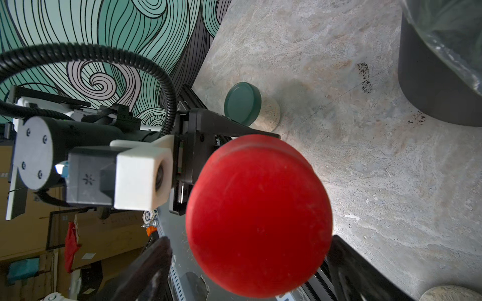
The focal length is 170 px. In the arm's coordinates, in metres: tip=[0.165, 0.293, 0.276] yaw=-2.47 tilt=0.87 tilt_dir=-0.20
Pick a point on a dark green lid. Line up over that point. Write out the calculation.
Dark green lid: at (242, 102)
Going straight down, the gripper lands at: (246, 245)
Gap right in the picture ≈ -0.132 m
Gap up in the picture ≈ 0.169 m
Picture right, in the arm's axes = (cos(yaw), sin(yaw)) = (cos(-2.47), sin(-2.47)) = (-0.783, -0.622)
Picture up, in the arm's axes = (-sin(yaw), cos(yaw)) = (0.622, -0.783)
Move = gap right × picture right + gap up × picture up = -0.132 × (-0.783, -0.622) + 0.169 × (0.622, -0.783) = (0.208, -0.050) m
Goal = tip + move = (0.165, 0.293) + (0.208, -0.050) = (0.373, 0.243) m
Distance to move = √(0.208² + (-0.050)²) = 0.214 m
Lined up to begin with (within 0.02 m)? 0.214 ≥ 0.02, so no
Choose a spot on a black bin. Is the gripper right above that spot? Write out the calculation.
Black bin: at (437, 91)
Going straight down, the gripper lands at: (246, 245)
Gap right in the picture ≈ 0.122 m
Gap up in the picture ≈ 0.124 m
Picture right, in the arm's axes = (cos(yaw), sin(yaw)) = (cos(-2.47), sin(-2.47)) = (-0.783, -0.622)
Picture up, in the arm's axes = (-sin(yaw), cos(yaw)) = (0.622, -0.783)
Move = gap right × picture right + gap up × picture up = 0.122 × (-0.783, -0.622) + 0.124 × (0.622, -0.783) = (-0.018, -0.173) m
Goal = tip + move = (0.165, 0.293) + (-0.018, -0.173) = (0.147, 0.120) m
Distance to move = √((-0.018)² + (-0.173)²) = 0.174 m
Lined up (within 0.02 m)? 0.174 ≥ 0.02, so no
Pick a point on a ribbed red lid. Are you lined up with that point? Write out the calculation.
Ribbed red lid: at (258, 216)
Going straight down, the gripper lands at: (246, 245)
Gap right in the picture ≈ 0.023 m
Gap up in the picture ≈ 0.021 m
Picture right, in the arm's axes = (cos(yaw), sin(yaw)) = (cos(-2.47), sin(-2.47)) = (-0.783, -0.622)
Picture up, in the arm's axes = (-sin(yaw), cos(yaw)) = (0.622, -0.783)
Move = gap right × picture right + gap up × picture up = 0.023 × (-0.783, -0.622) + 0.021 × (0.622, -0.783) = (-0.005, -0.031) m
Goal = tip + move = (0.165, 0.293) + (-0.005, -0.031) = (0.160, 0.262) m
Distance to move = √((-0.005)² + (-0.031)²) = 0.031 m
Lined up (within 0.02 m)? 0.031 ≥ 0.02, so no
